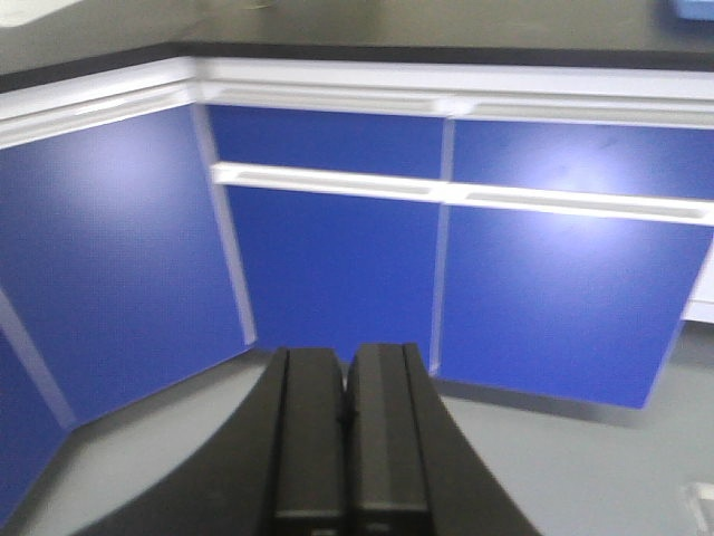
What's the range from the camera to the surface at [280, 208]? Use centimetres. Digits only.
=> 93.8
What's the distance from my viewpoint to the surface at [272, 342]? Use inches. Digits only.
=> 45.9
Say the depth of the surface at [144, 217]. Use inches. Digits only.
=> 35.5
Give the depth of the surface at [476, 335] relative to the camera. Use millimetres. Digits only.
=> 1032
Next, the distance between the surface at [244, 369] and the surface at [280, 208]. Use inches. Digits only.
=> 19.7
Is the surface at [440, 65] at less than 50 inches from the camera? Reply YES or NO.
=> YES.
